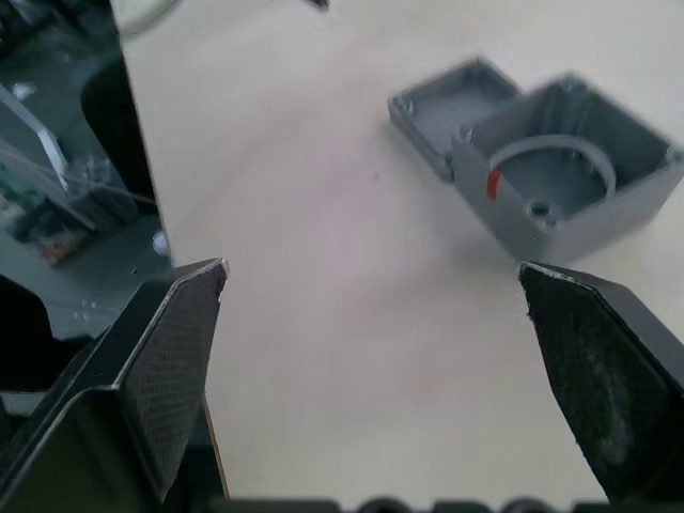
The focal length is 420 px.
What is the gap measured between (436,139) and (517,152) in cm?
5.0

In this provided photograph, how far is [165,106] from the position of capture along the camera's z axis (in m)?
0.360

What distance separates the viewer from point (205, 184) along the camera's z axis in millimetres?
297

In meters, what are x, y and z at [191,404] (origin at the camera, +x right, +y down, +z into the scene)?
(-0.027, 0.028, 0.078)

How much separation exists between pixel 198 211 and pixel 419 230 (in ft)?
0.484

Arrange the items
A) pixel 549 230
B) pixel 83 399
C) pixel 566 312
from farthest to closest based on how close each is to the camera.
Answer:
pixel 549 230 > pixel 566 312 > pixel 83 399

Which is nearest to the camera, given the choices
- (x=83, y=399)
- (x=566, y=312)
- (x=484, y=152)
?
(x=83, y=399)

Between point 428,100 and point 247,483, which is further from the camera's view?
point 428,100

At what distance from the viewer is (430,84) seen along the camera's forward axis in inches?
11.13

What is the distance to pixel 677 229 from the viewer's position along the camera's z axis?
20.3 cm

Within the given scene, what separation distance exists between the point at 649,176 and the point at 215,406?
22.2cm

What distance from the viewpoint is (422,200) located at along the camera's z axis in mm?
247

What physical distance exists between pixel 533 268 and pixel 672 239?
155 mm

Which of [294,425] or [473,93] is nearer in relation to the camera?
[294,425]

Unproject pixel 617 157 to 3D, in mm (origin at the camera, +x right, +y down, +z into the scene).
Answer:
(142, -48, 210)

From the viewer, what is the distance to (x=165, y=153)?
326 millimetres

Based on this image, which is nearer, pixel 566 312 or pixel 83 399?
pixel 83 399

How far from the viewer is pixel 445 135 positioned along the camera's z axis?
0.867ft

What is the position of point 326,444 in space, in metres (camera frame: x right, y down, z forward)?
(-0.005, 0.084, 0.185)

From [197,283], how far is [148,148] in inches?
11.45

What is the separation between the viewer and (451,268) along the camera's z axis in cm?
21.8

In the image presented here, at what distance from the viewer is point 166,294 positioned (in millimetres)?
74
